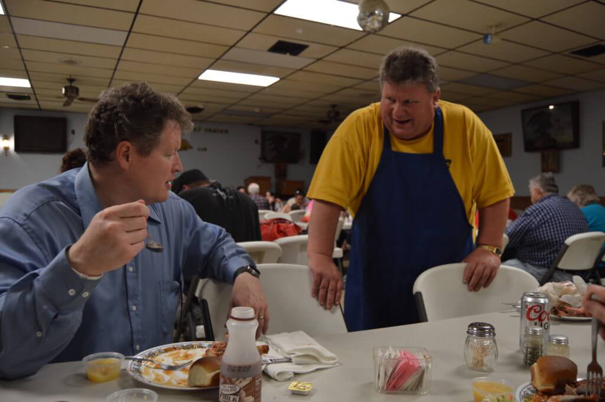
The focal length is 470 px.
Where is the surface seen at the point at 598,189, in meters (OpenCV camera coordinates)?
(5.01, -0.19, 7.93)

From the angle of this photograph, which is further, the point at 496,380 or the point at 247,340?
the point at 496,380

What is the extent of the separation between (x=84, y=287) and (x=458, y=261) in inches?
59.7

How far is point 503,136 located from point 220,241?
9150 mm

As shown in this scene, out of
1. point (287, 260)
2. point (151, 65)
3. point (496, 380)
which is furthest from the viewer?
point (151, 65)

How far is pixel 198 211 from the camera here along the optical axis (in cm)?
322

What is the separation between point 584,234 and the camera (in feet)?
11.5

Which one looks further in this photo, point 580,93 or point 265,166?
point 265,166

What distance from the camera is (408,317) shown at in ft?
6.52

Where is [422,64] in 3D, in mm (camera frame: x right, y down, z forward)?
(451, -517, 1769)

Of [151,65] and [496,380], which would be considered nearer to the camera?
[496,380]

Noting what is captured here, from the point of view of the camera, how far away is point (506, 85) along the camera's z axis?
301 inches

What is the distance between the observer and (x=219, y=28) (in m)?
5.09

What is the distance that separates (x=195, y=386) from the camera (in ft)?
3.11

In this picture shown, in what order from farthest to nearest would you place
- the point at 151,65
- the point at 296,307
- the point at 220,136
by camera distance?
the point at 220,136 > the point at 151,65 > the point at 296,307

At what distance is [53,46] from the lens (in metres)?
5.77

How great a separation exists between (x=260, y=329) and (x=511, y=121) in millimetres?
9309

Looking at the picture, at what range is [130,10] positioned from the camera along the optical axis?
4609 millimetres

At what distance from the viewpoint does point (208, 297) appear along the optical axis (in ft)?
5.13

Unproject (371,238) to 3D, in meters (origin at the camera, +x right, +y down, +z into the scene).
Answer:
(0.29, 0.16, 1.95)

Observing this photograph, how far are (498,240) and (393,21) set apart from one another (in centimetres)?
359

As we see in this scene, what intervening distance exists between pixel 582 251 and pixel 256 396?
3.55m

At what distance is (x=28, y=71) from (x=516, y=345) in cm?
777
